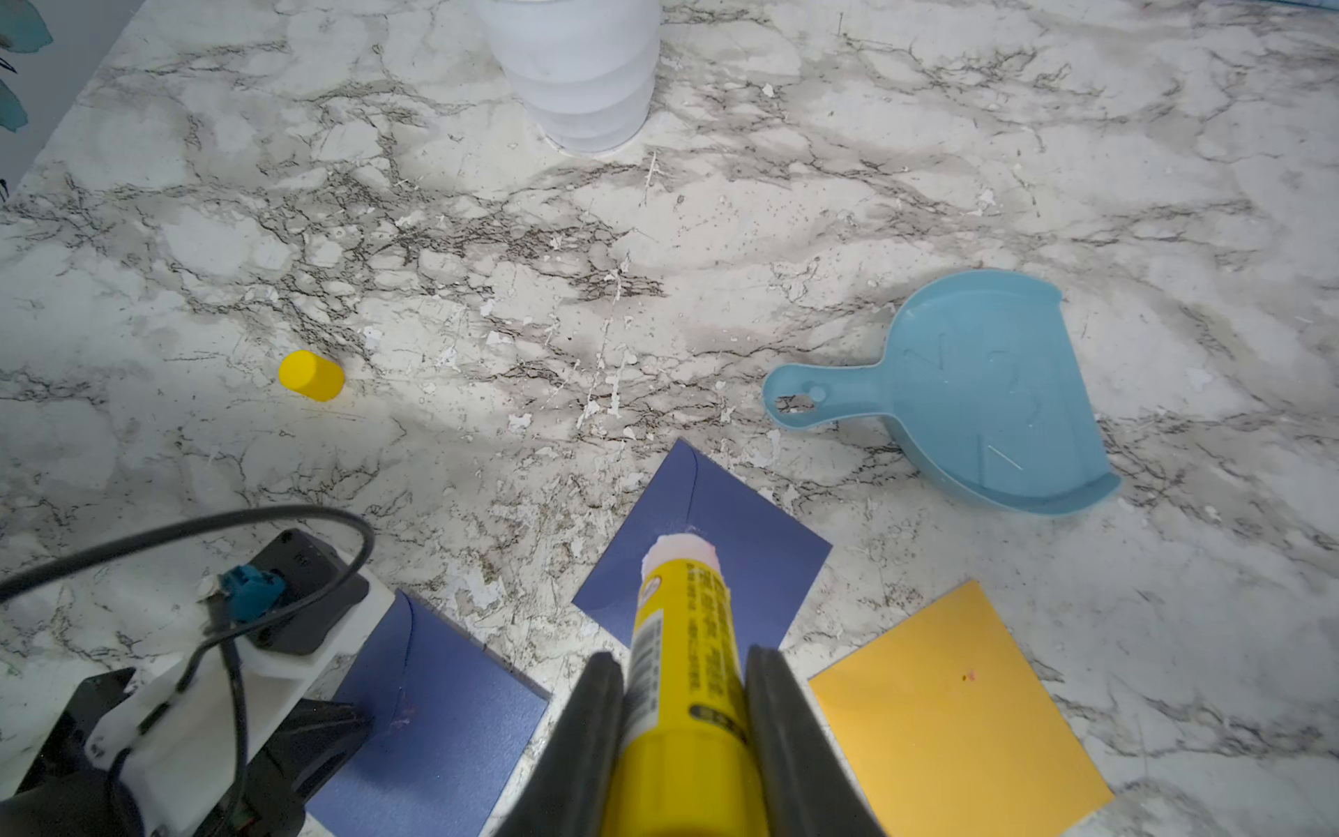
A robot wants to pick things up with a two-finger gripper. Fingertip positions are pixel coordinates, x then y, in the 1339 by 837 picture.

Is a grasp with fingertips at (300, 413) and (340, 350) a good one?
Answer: Yes

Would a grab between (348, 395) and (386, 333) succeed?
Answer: No

